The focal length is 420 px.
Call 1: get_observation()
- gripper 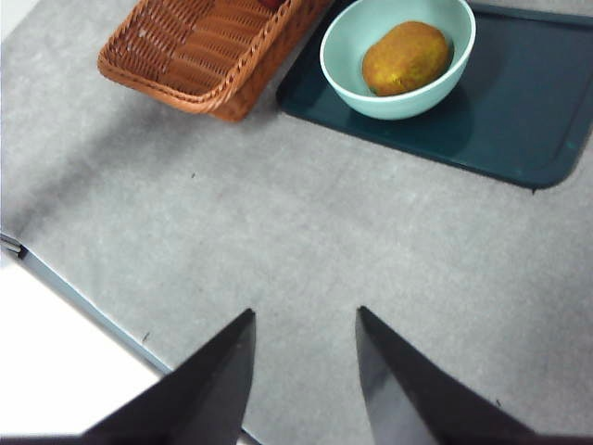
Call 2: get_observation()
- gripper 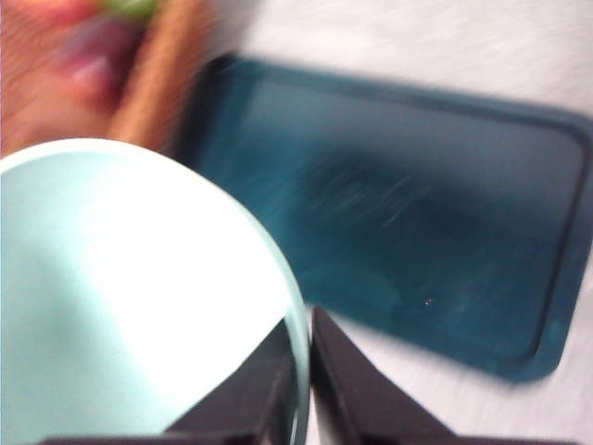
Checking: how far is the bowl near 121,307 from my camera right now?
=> 15.2 cm
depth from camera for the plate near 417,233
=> 25.5 cm
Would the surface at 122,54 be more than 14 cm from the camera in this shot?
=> yes
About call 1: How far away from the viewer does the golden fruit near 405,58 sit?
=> 33.5 cm
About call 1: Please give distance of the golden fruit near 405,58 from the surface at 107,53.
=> 31.4 cm
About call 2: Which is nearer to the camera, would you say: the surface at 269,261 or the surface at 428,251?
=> the surface at 269,261
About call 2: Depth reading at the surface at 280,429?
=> 8.5 cm
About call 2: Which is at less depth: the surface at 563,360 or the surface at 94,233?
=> the surface at 94,233
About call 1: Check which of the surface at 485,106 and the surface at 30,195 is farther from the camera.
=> the surface at 30,195
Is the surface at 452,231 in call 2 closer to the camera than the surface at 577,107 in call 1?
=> yes
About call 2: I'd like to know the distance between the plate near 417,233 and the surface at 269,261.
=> 17.5 cm
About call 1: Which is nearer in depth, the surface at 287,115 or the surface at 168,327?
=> the surface at 168,327
